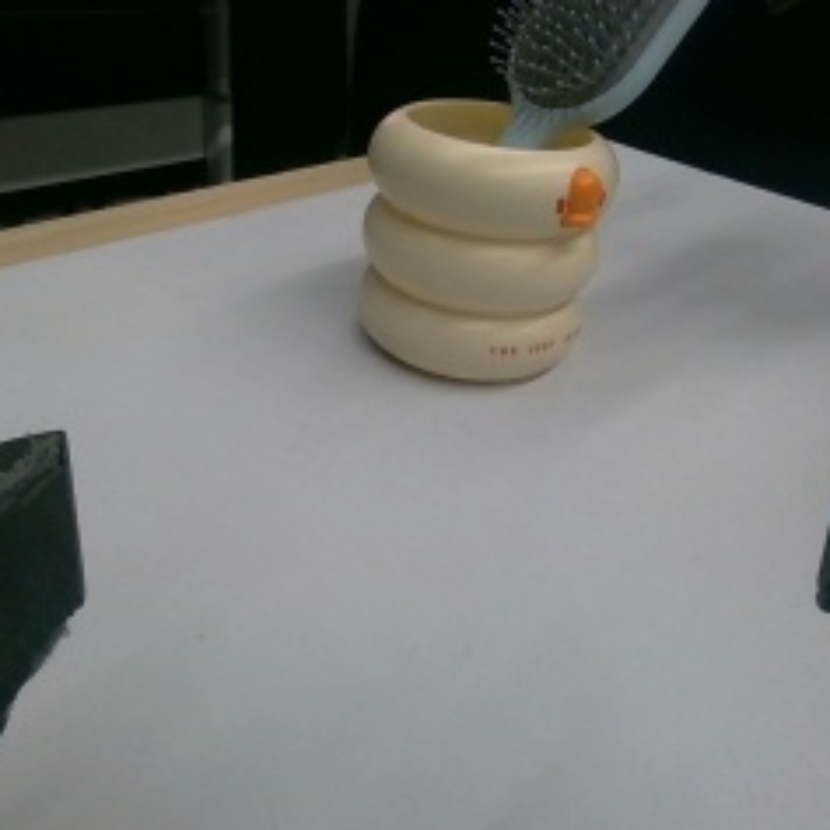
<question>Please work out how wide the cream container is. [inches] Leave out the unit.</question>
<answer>3.8</answer>
